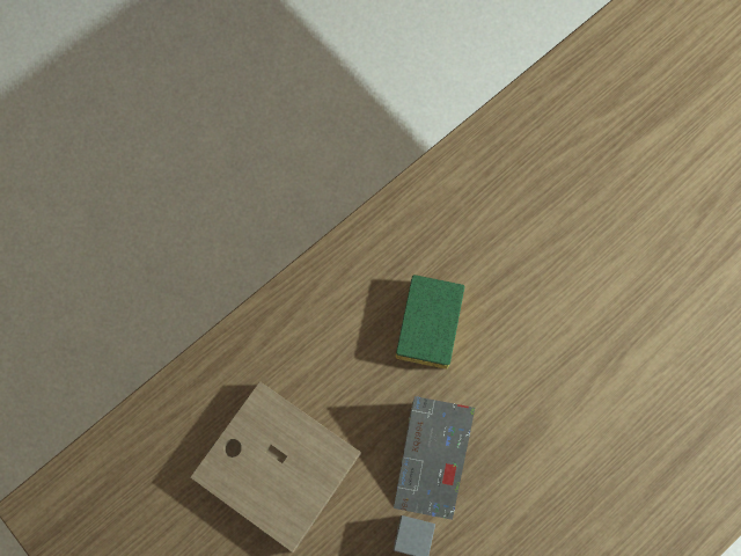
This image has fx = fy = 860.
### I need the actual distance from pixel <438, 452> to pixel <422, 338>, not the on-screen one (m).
0.122

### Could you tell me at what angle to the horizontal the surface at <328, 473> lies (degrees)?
0

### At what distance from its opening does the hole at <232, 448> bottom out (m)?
0.013

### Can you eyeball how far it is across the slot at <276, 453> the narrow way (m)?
0.009

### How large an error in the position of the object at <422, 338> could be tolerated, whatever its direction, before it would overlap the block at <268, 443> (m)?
0.108

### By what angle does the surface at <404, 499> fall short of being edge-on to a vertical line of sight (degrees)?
63

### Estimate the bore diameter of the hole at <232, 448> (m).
0.019

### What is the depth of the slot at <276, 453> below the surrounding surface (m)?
0.006

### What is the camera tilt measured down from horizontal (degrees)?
75

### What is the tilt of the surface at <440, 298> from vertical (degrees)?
90

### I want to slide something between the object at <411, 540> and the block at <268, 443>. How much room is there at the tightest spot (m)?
0.071

